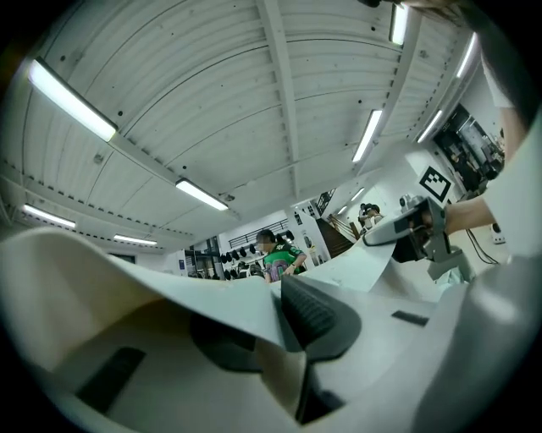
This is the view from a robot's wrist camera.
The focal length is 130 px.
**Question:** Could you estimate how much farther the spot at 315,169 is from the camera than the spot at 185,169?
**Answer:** 1.22 m

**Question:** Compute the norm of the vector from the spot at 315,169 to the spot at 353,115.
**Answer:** 1.48 m

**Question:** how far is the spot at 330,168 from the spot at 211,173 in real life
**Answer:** 2.88 m

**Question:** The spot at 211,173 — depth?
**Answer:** 2.04 m

